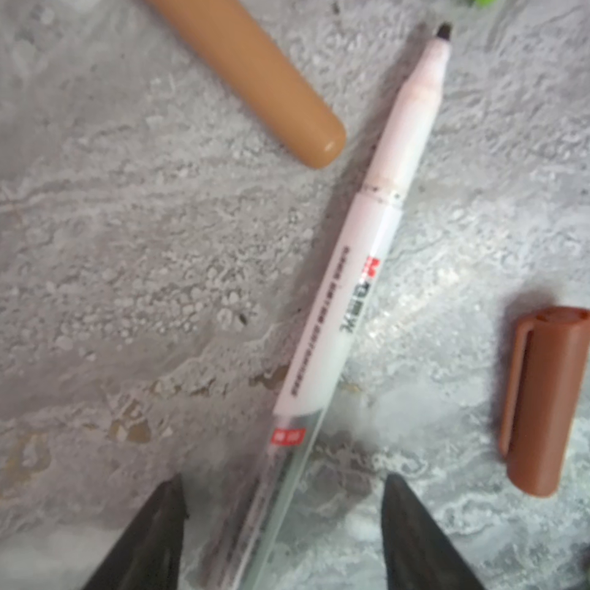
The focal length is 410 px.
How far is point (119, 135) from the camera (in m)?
0.079
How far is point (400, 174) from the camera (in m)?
0.078
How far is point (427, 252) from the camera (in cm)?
9.1
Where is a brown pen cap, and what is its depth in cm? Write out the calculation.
Position in the image: (543, 398)
Edge pixels: (516, 487), (559, 306)
Span in the image = √((559 - 516)² + (487 - 306)²) = 186 px
Real span ≈ 4.2 cm
Depth = focal length · real span / span in the image = 410 · 4.2 / 186 = 9.3 cm
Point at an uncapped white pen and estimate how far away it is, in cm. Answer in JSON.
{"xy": [342, 315], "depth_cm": 8.1}
